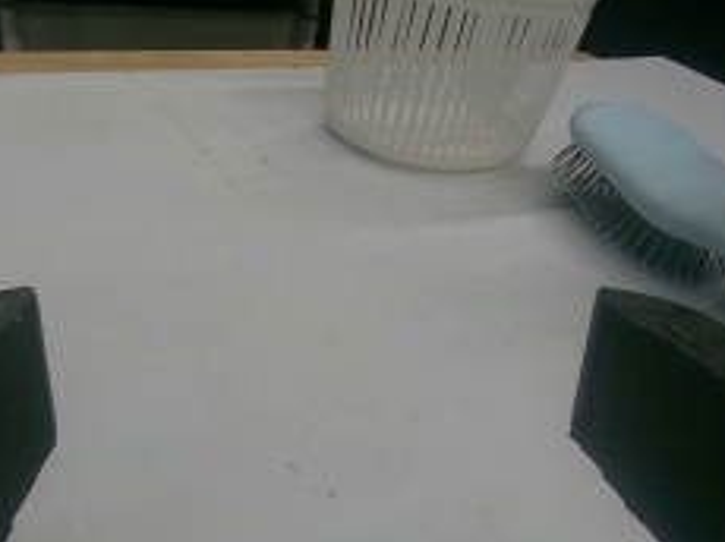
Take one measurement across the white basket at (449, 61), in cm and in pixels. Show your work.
Physical span ≈ 12.0 cm
Edges: (326, 81), (556, 81)
Span in pixels = 556 - 326 = 230 px
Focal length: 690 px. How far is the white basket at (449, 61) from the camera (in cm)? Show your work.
Depth = focal length × physical span / span in pixels = 690 × 12.0 / 230 = 36.0 cm
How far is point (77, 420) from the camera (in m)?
0.197
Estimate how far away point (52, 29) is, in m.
1.559
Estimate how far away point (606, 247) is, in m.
0.338
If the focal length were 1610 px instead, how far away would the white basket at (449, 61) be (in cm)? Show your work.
Depth = focal length × physical span / span in pixels = 1610 × 12.0 / 230 = 84.0 cm
